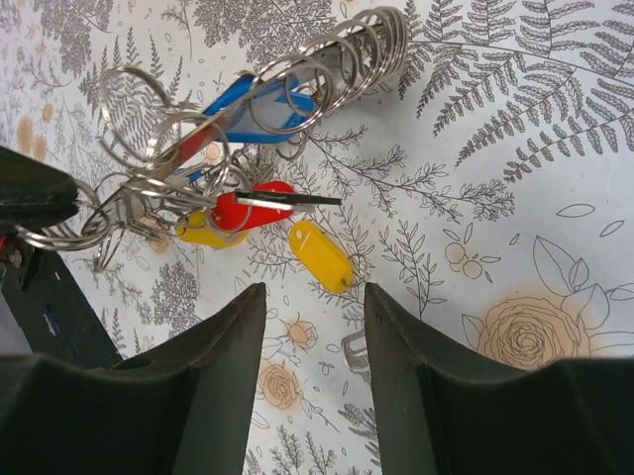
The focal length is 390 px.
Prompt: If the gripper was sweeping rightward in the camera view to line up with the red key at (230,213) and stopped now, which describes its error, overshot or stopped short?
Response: overshot

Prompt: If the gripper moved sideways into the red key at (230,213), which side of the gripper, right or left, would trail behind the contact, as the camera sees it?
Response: right

